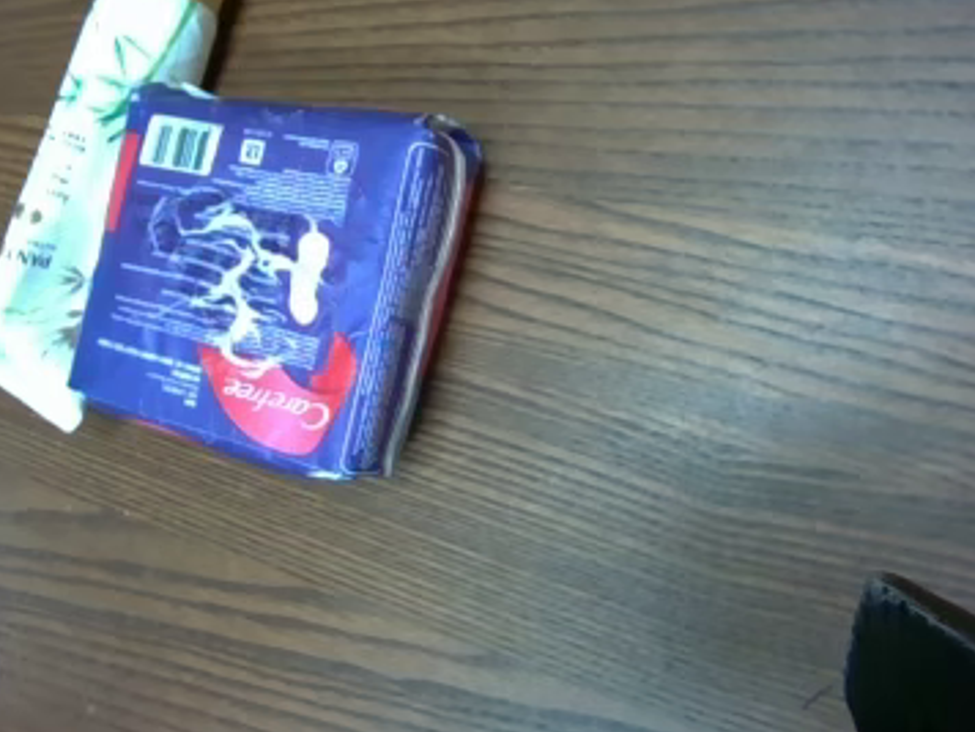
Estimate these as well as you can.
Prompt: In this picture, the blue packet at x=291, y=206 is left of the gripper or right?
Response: left

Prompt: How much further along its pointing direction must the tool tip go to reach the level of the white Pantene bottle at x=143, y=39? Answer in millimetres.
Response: about 285 mm

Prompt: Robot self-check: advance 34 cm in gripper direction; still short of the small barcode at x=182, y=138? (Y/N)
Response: N

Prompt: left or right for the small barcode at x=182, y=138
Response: left

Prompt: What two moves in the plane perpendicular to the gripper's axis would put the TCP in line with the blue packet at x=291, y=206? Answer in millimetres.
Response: left: 42 mm / down: 24 mm

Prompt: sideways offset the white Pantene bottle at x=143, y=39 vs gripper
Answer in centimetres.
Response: left: 10.8 cm

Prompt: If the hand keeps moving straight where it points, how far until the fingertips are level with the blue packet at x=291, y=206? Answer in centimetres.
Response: about 20.7 cm

